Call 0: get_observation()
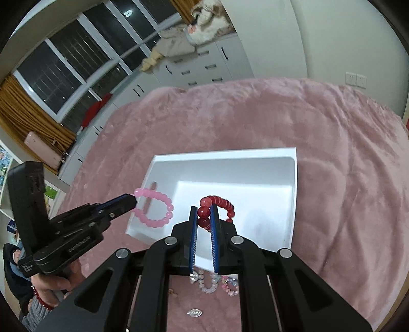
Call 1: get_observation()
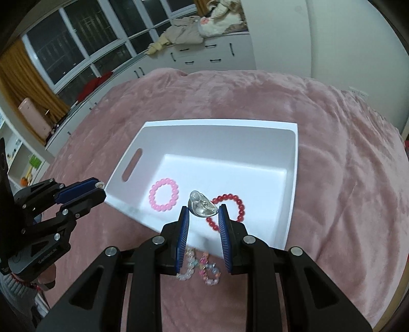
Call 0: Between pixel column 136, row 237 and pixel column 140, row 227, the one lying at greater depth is pixel column 140, row 227.
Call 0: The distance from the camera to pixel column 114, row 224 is 42.1 cm.
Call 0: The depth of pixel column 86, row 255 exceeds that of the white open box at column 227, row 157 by 17.8 cm.
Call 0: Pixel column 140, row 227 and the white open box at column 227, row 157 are 23.0 cm apart.
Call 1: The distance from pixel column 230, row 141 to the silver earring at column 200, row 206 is 15.9 cm.
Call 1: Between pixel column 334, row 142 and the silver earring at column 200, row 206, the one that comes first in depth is the silver earring at column 200, row 206.
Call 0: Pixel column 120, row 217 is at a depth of 42.3 cm.
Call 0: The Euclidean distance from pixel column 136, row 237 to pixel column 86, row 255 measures 44.4 cm.
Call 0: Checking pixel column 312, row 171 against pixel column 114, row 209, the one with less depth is pixel column 114, row 209.
